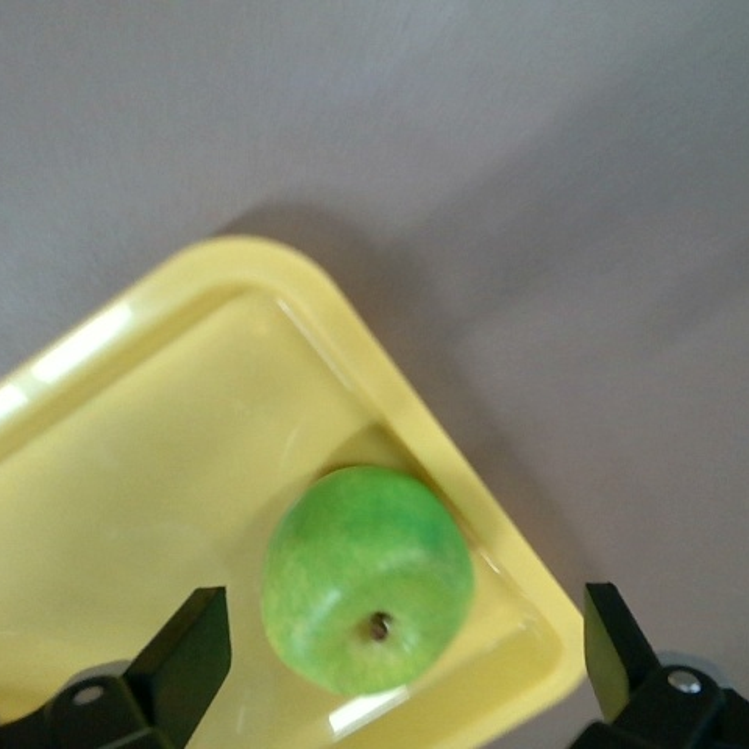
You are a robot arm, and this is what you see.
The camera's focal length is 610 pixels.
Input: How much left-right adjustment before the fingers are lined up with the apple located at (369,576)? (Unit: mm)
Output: left by 16 mm
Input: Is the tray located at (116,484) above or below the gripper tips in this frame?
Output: above
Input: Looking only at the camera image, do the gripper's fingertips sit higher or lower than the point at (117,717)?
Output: higher
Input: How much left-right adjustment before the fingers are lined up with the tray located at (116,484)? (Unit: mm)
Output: left by 126 mm
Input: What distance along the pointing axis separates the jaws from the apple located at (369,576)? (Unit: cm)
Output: 4.2 cm
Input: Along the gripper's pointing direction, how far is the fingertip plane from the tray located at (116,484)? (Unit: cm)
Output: 8.7 cm
